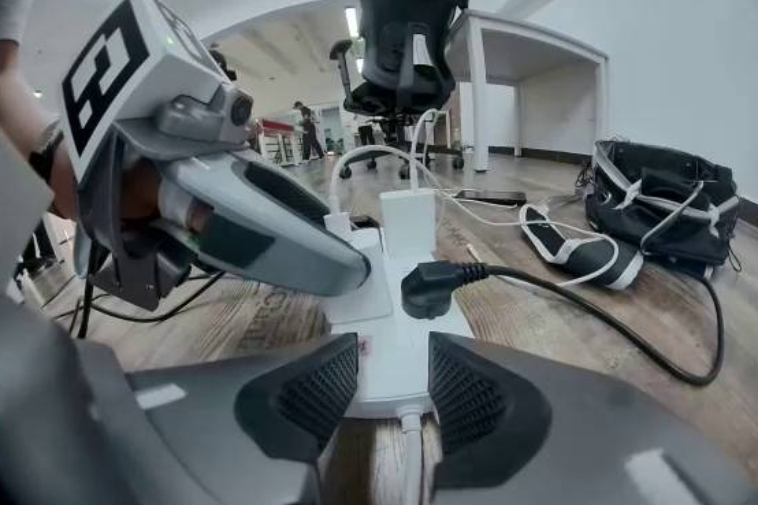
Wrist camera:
[request] Measured side to side, is the small white charger-like block at x=407, y=210 larger than 10 centimetres? Return a boolean.
[reply] False
[request] From this vantage point, how far off is the black plug?
[reply] 12.5 centimetres.
[request] Camera-to-small white charger-like block at x=407, y=210 range?
[reply] 19.0 centimetres.
